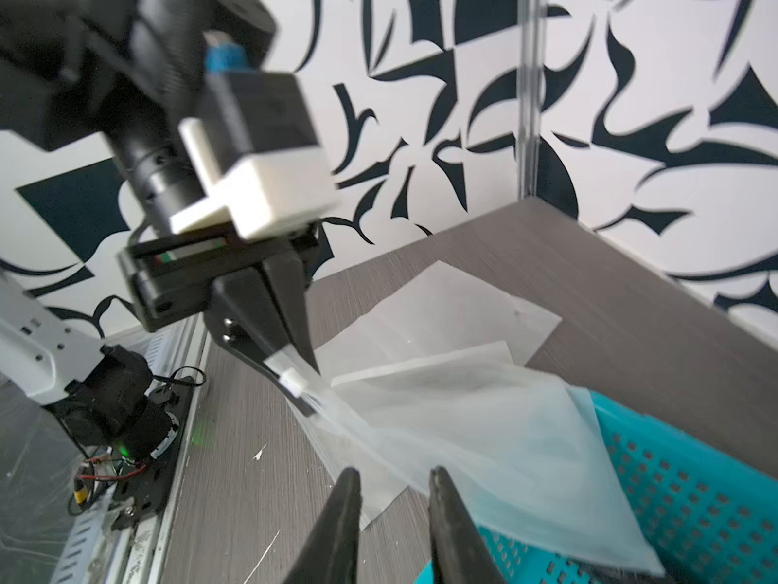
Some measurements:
The sideways correction needed to align the end effector with the teal perforated basket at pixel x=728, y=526 is 21.2 centimeters to the right.
Looking through the camera, the teal perforated basket is about 21.3 centimeters away.
